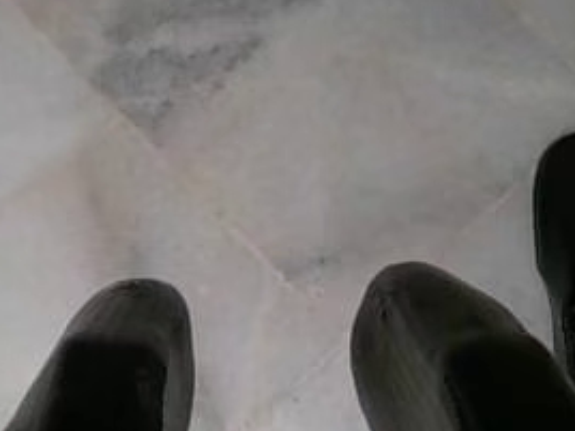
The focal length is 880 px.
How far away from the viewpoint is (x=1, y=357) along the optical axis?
0.70m

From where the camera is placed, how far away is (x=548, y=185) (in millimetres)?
622

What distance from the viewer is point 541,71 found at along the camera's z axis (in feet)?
2.06

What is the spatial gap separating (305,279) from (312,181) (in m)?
0.07

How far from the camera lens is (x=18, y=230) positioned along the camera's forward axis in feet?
2.27

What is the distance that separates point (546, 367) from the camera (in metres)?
0.08

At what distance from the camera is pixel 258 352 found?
0.67 metres

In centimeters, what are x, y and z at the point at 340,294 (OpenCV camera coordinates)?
(3.8, 5.9, 65.8)

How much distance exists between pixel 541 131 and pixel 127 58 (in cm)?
30.8

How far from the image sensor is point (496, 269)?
64.2 cm

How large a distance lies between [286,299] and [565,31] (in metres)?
0.27

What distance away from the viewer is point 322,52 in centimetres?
64.9

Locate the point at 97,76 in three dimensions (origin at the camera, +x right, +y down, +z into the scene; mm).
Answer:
(-148, -108, 675)

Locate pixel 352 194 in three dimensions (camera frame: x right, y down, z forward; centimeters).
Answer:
(4.7, -1.5, 65.2)

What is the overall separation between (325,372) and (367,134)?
18.0 centimetres

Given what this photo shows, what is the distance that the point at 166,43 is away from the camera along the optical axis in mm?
665

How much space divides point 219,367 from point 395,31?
0.929ft

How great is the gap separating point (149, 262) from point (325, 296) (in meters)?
0.14
